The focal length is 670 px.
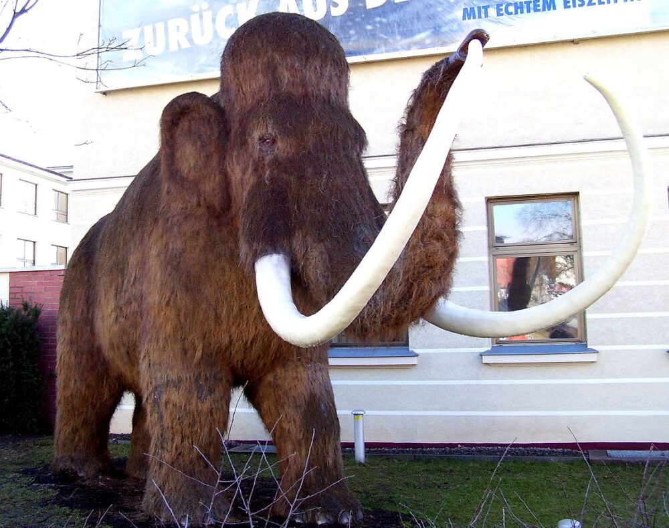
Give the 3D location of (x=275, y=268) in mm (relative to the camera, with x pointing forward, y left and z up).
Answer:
(2887, 252, -17)

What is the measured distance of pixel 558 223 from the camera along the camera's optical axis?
791cm

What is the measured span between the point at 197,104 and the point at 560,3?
598 cm

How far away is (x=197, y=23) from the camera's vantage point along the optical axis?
905 centimetres

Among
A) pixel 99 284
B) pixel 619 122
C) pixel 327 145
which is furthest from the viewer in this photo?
pixel 99 284

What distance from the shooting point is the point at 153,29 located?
9.23 m

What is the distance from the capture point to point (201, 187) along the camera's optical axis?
11.3 feet

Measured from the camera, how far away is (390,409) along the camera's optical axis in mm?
7844

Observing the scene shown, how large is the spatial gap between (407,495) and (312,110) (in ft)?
10.1

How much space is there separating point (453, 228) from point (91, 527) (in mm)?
2499

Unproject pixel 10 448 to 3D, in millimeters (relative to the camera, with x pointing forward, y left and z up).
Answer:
(7070, 3423, -1943)

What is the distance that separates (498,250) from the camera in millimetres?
8031

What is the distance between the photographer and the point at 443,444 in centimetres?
765

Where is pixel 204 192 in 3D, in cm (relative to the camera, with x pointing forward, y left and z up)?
(343, 67, 37)

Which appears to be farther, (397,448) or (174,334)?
(397,448)

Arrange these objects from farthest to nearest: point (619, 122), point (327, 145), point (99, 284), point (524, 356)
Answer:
point (524, 356)
point (99, 284)
point (327, 145)
point (619, 122)

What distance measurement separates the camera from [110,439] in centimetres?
838

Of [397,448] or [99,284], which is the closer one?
[99,284]

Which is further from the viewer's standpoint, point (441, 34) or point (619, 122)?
point (441, 34)

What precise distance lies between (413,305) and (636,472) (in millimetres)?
4633

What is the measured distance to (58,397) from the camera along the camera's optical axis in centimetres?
491

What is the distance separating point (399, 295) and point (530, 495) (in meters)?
3.39

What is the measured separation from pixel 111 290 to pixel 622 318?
18.3 ft
